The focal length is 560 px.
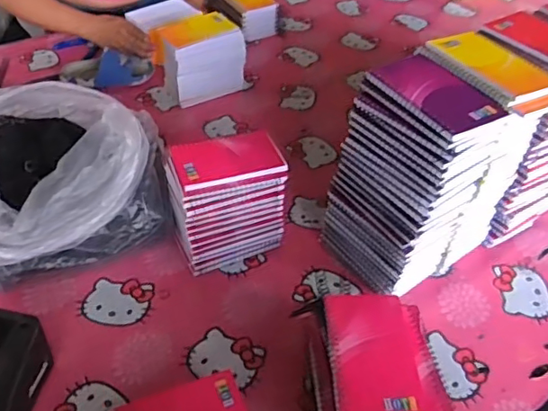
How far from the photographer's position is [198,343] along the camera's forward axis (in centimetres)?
68.9

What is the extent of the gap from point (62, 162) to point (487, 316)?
0.570 metres

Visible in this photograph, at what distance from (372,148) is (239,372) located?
30.1cm

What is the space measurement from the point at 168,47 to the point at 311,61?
34.0 centimetres

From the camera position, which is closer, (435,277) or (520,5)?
(435,277)

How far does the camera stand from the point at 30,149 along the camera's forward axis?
0.692 metres

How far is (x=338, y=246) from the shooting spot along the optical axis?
30.67 inches

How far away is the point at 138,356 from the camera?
2.205 feet

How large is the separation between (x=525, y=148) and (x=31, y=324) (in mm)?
609

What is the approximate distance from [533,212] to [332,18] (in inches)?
27.50

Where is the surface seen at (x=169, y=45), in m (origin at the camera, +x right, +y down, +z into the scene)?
(-0.194, -0.296, 0.991)

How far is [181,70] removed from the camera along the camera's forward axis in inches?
38.77

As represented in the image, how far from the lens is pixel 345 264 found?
0.780m

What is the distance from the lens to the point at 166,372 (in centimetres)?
66.3

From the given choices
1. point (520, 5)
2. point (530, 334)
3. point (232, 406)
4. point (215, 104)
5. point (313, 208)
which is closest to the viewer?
point (232, 406)

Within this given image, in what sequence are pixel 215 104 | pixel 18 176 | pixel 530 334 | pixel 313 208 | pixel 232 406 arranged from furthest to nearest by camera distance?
pixel 215 104
pixel 313 208
pixel 530 334
pixel 18 176
pixel 232 406

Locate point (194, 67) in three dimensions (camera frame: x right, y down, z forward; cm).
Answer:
(-14.8, -25.4, 99.5)

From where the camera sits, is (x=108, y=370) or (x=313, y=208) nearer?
(x=108, y=370)

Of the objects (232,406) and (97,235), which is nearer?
(232,406)

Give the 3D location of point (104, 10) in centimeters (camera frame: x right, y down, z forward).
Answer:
(-39.8, -45.8, 124.3)

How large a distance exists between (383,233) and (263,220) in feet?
0.517

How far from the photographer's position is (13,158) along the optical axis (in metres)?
0.679

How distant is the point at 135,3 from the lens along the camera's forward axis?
1.276 meters
